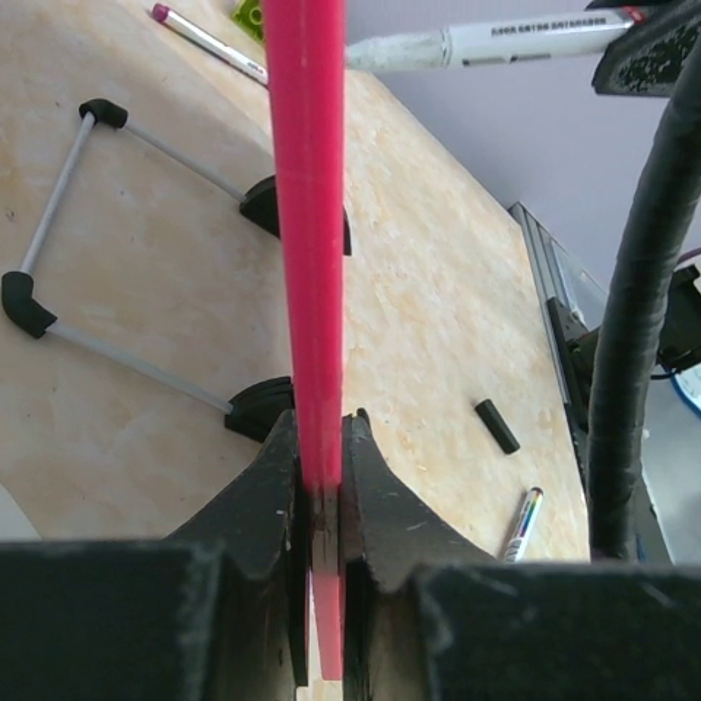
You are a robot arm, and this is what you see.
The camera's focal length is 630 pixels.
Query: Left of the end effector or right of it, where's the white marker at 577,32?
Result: right
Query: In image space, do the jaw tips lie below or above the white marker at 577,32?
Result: below
